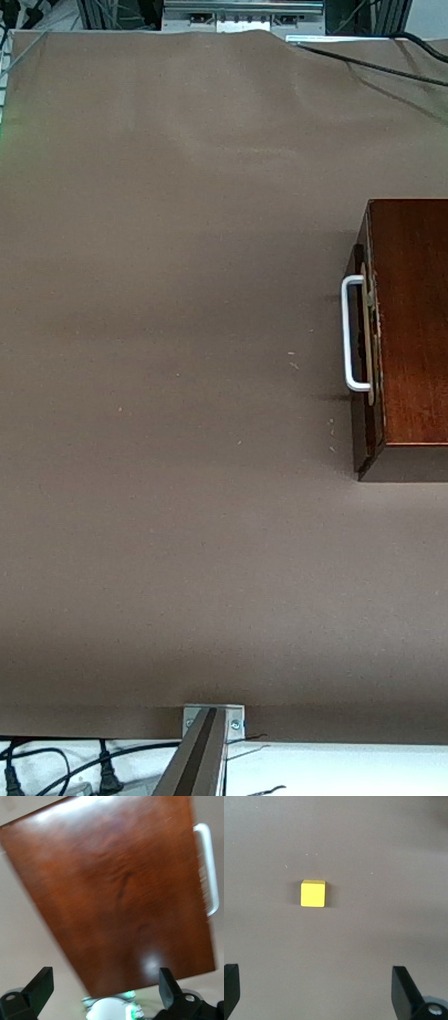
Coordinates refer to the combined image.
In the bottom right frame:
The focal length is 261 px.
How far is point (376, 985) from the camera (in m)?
0.631
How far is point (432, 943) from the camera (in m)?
0.611
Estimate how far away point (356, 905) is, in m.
0.600
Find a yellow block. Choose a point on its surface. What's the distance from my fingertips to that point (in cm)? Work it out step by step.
Where the fingertips would meet: pixel (318, 972), depth ~ 16.4 cm
Yellow block: pixel (313, 893), depth ~ 54.6 cm
Forward = object depth - fingertip depth = 54.6 - 16.4 = 38.2 cm
Right of the fingertips ~ -3.6 cm
Down from the fingertips ~ -2.7 cm
Total distance = sqrt(forward**2 + right**2 + down**2) = sqrt(38.2**2 + (-3.6)**2 + (-2.7)**2) = 38.5 cm
